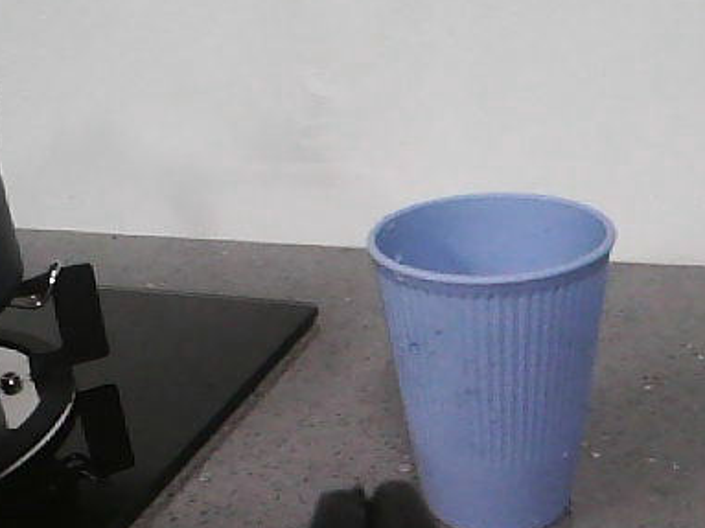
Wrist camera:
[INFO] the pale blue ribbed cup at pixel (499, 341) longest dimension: 12 cm.
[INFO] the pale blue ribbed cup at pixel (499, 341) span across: 7 cm.
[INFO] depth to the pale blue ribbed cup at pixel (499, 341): 27 cm.
